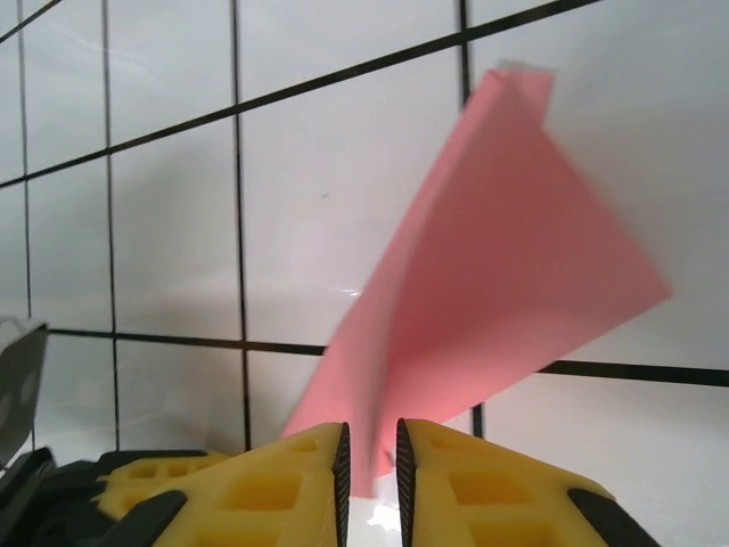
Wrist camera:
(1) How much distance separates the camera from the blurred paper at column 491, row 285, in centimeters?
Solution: 14 centimeters
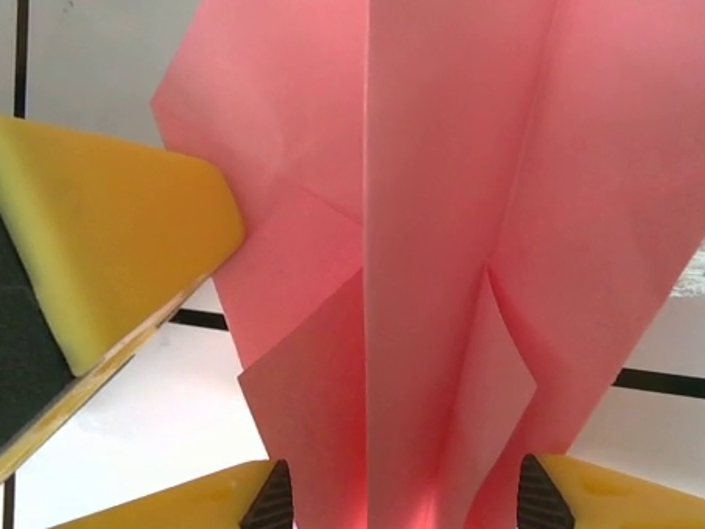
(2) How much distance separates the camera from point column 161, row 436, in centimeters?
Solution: 16 centimeters
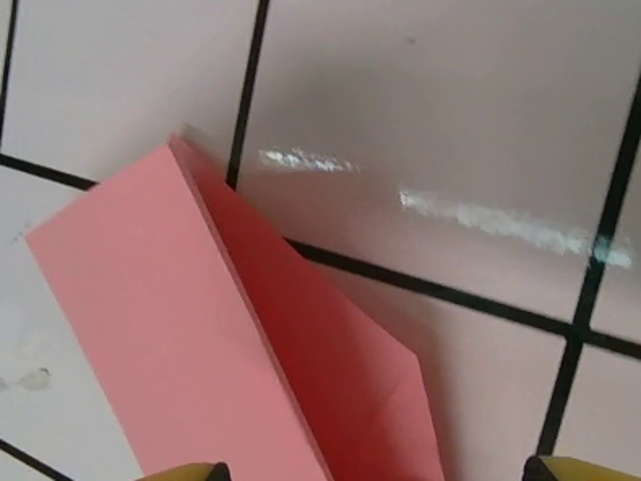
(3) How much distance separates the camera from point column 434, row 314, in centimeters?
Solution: 16 centimeters
